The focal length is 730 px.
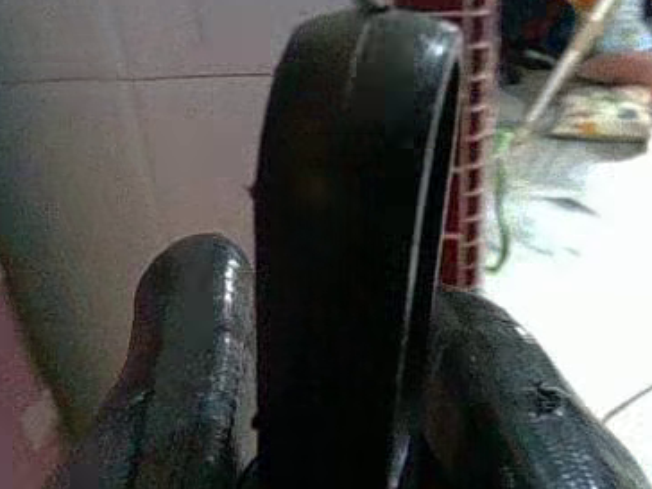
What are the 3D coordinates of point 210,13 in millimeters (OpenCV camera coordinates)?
(-80, -160, 505)

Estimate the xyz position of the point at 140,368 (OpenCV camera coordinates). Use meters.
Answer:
(-0.018, 0.012, 0.070)

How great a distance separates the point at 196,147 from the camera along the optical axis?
0.568 m

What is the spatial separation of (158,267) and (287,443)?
0.035 metres

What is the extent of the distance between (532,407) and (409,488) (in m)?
0.014

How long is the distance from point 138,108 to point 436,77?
538 mm

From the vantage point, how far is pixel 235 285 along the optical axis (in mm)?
84

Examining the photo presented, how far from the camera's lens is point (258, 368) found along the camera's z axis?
6.3 cm

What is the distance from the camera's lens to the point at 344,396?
0.199ft

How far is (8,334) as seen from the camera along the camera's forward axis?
547mm

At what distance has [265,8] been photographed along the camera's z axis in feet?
1.610

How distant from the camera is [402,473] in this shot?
67 mm

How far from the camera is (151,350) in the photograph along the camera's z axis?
2.82 inches

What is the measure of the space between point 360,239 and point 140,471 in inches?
1.02

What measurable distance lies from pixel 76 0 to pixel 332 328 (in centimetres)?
53.8

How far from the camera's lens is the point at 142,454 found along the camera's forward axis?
0.195 ft

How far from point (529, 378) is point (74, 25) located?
0.546 meters

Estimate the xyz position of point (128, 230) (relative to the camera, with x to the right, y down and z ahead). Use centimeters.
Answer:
(-17.4, -1.3, 63.3)
